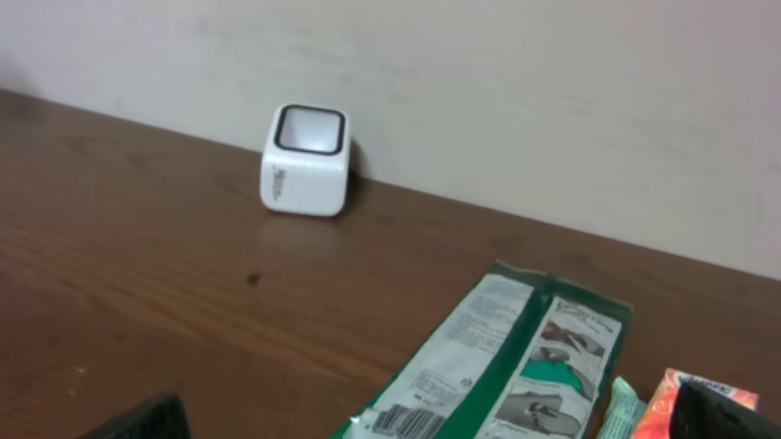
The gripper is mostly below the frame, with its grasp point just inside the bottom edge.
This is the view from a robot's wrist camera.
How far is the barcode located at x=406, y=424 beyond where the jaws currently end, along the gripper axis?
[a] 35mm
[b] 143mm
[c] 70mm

b

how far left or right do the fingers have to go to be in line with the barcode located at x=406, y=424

9mm left

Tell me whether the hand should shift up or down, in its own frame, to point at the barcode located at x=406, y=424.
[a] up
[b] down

b

